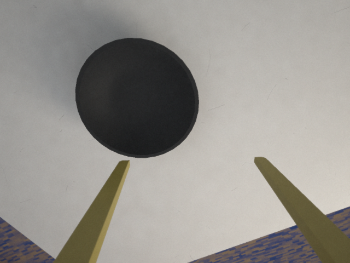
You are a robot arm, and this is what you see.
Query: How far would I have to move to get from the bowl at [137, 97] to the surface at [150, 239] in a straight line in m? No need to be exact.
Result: 0.19 metres
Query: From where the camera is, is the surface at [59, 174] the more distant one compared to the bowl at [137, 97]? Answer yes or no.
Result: Yes
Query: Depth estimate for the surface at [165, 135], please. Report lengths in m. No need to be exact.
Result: 0.16 metres
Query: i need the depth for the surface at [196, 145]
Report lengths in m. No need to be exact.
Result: 0.18 metres
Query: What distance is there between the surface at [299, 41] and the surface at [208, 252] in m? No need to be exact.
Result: 0.27 metres
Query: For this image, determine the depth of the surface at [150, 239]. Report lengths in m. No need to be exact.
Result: 0.24 metres
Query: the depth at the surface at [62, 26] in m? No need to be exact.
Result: 0.14 metres
